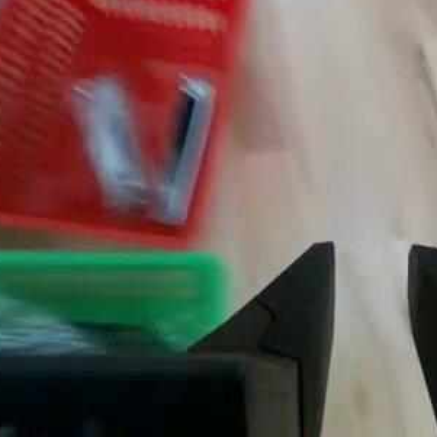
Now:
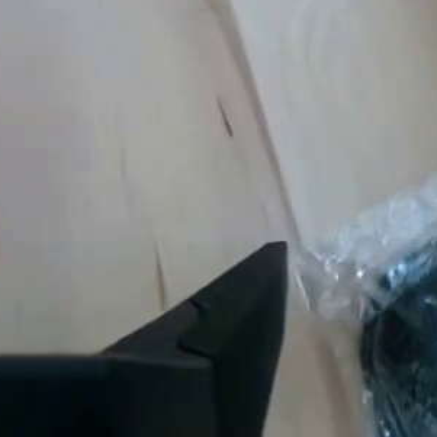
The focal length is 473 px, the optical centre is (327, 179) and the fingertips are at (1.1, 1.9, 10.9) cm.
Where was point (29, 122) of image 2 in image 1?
[331, 130]
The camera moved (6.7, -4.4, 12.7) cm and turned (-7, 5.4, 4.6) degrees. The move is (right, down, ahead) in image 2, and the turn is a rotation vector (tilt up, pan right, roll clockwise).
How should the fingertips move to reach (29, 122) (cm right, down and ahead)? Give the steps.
Match in image 1: (331, 130)
Lens distortion: small
Without the rotation = (331, 130) rotated by (7, -5.4, -4.6) degrees = (280, 72)
Shift in x = 280 − 29 = 251 px
Pixels from centre = 280 − 327 = -47 px
Depth = (focal length × move right − pixels from centre × move ahead) / shift = (473 × 6.7 − (-47) × 12.7) / 251 = (3169.1 − (-596.9)) / 251 = 3766 / 251 = 15.0 cm
Right of the camera = (x − centre x) × depth / focal length = (29 − 327) × 15.0 / 473 = -9.5 cm
Down from the camera = (y − centre y) × depth / focal length = (122 − 179) × 15.0 / 473 = -1.8 cm
From the fingertips = (right, down, depth) − fingertips = (-9.5, -1.8, 15.0) − (1.1, 1.9, 10.9) = (-10.6, -3.7, 4.1) cm
Would the fingertips close on that exact spot? no
